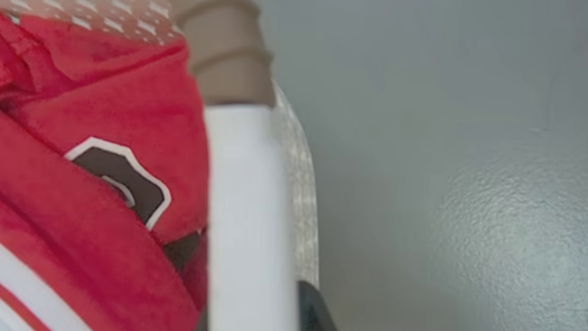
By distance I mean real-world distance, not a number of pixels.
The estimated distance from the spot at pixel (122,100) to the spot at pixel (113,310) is 6.1 cm.
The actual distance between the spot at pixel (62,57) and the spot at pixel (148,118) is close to 3.1 cm.
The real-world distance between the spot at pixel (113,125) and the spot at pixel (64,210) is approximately 2.9 cm.
